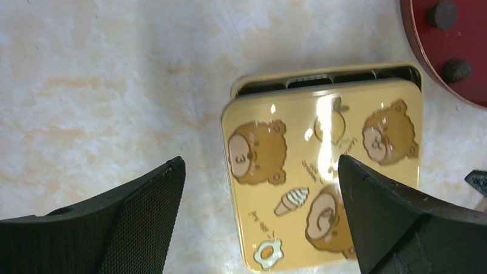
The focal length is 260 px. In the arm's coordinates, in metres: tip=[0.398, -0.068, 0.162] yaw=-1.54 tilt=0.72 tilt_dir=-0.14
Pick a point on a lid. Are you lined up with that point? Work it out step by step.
Lid: at (290, 129)
Spot straight below the gripper: (249, 137)
Offset right in the picture ≈ 0.036 m
Offset up in the picture ≈ 0.005 m
Picture right, in the arm's axes = (cos(yaw), sin(yaw)) = (cos(-1.54), sin(-1.54)) = (0.031, -1.000)
Picture up, in the arm's axes = (-sin(yaw), cos(yaw)) = (1.000, 0.031)
Move = offset right × picture right + offset up × picture up = 0.036 × (0.031, -1.000) + 0.005 × (1.000, 0.031) = (0.006, -0.036) m
Goal = tip + move = (0.398, -0.068) + (0.006, -0.036) = (0.404, -0.104) m
Distance to move = √(0.006² + (-0.036)²) = 0.036 m
Lined up (within 0.02 m)? 0.036 ≥ 0.02, so no
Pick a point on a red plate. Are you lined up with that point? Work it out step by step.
Red plate: at (478, 41)
Spot straight below the gripper: (249, 137)
Offset right in the picture ≈ 0.275 m
Offset up in the picture ≈ 0.094 m
Picture right, in the arm's axes = (cos(yaw), sin(yaw)) = (cos(-1.54), sin(-1.54)) = (0.031, -1.000)
Picture up, in the arm's axes = (-sin(yaw), cos(yaw)) = (1.000, 0.031)
Move = offset right × picture right + offset up × picture up = 0.275 × (0.031, -1.000) + 0.094 × (1.000, 0.031) = (0.103, -0.272) m
Goal = tip + move = (0.398, -0.068) + (0.103, -0.272) = (0.501, -0.340) m
Distance to move = √(0.103² + (-0.272)²) = 0.291 m
Lined up (within 0.02 m)? 0.291 ≥ 0.02, so no
